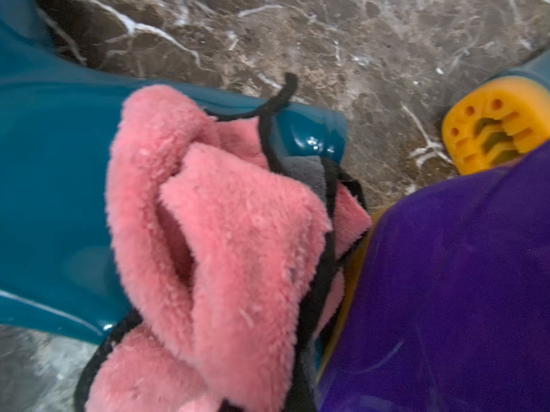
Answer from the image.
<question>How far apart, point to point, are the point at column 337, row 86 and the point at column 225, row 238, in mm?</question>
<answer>191</answer>
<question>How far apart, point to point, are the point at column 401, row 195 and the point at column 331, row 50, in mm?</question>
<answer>137</answer>
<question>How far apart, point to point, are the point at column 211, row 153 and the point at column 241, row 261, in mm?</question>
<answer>32</answer>
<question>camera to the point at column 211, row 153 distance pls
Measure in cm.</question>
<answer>7.0</answer>
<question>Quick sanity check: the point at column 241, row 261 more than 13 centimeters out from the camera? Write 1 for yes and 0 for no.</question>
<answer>0</answer>
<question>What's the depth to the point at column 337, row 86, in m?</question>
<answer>0.207</answer>
